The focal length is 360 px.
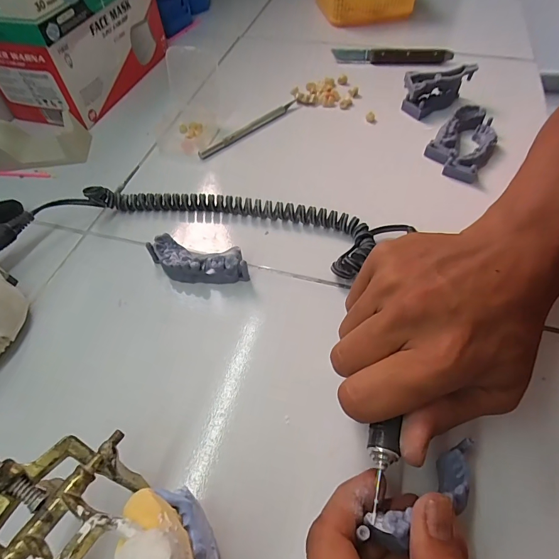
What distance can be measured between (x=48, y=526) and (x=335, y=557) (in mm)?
118

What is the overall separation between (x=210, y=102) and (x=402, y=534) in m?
0.40

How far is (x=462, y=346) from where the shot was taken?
16.6 centimetres

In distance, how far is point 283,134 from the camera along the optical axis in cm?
43.7

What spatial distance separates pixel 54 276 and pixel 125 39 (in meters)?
0.30

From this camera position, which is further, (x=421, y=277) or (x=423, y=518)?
(x=421, y=277)

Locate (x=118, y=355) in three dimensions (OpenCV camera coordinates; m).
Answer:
(-0.115, 0.055, 0.259)

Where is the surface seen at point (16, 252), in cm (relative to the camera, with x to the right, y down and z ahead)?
(-22.0, -2.3, 30.3)

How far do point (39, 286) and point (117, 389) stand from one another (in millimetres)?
111

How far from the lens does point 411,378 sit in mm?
169

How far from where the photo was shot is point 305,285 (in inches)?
11.00

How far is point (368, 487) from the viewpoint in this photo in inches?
6.89

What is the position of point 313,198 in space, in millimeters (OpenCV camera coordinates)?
(52, -123, 549)

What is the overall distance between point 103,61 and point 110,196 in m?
0.19

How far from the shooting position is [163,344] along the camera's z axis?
0.854 ft

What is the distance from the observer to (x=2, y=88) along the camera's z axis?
384mm

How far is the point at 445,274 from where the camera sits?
0.19 meters

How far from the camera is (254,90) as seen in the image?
69.7cm

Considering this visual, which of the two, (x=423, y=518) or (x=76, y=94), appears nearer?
(x=423, y=518)

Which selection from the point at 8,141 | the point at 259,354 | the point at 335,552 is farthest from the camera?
the point at 8,141

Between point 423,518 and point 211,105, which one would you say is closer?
point 423,518

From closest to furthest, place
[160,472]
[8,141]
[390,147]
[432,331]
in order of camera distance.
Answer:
[432,331], [160,472], [8,141], [390,147]

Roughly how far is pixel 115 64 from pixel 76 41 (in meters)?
0.06
